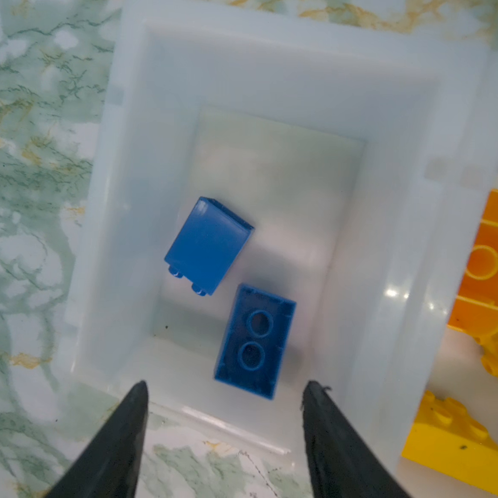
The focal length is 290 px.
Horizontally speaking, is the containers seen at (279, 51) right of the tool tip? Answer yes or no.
yes

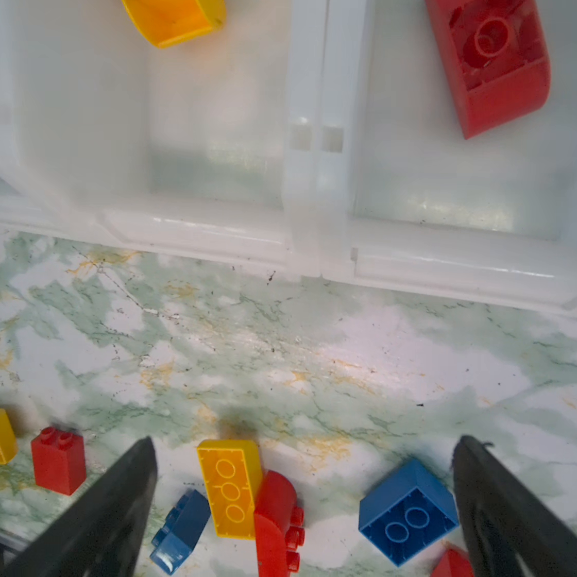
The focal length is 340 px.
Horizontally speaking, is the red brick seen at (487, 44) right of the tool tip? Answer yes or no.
yes

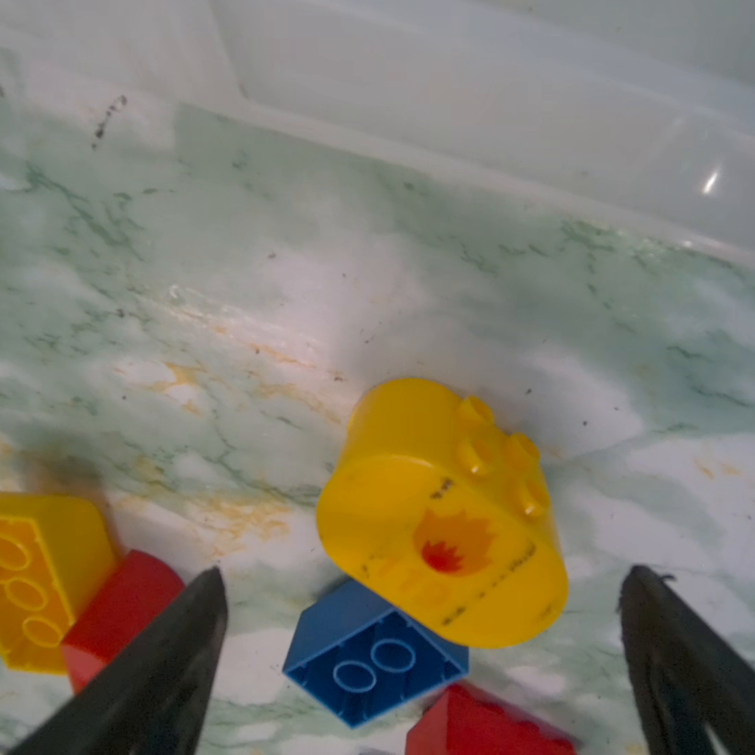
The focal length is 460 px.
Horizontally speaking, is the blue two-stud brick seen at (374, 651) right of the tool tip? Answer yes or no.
no

